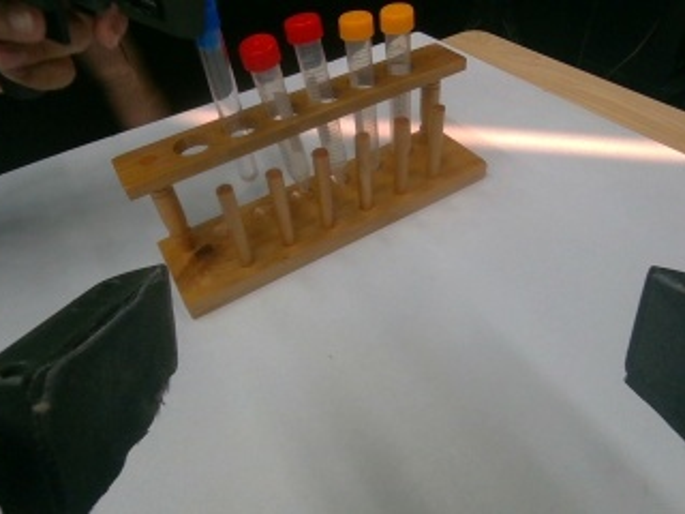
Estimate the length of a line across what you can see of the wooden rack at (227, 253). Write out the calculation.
Actual span ≈ 19.6 cm
Opposite edges: (170, 231), (442, 122)
Span in pixels = √((442 − 170)² + (231 − 122)²) = 293 px
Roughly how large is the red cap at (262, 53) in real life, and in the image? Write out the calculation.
Actual span ≈ 2.1 cm
Opposite edges: (240, 53), (279, 53)
Span in pixels = 279 − 240 = 39 px
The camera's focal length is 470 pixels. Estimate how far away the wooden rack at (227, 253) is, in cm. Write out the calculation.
Distance from the camera = focal length × actual span / span in pixels = 470 × 19.6 / 293 = 31.4 cm
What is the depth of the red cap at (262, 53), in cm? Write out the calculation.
Distance from the camera = focal length × actual span / span in pixels = 470 × 2.1 / 39 = 25.3 cm
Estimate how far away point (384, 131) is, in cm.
42.2
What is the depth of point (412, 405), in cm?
24.1
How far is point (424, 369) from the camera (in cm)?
25.4
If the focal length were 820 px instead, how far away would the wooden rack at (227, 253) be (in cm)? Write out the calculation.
Distance from the camera = focal length × actual span / span in pixels = 820 × 19.6 / 293 = 54.9 cm
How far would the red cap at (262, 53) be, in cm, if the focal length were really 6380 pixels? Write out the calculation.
Distance from the camera = focal length × actual span / span in pixels = 6380 × 2.1 / 39 = 343.5 cm
